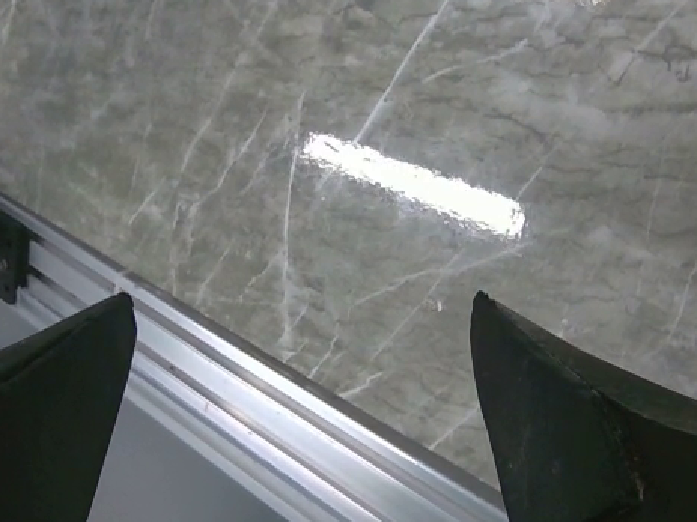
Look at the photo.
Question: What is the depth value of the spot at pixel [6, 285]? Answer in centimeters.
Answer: 46.1 centimeters

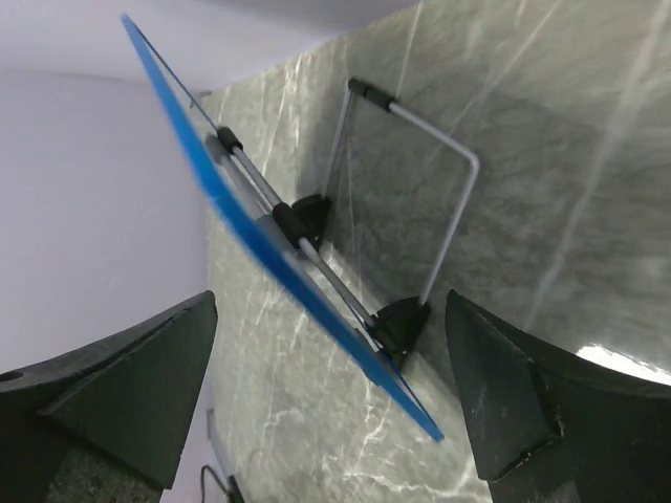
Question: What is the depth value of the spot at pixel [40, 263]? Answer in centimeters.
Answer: 73.5 centimeters

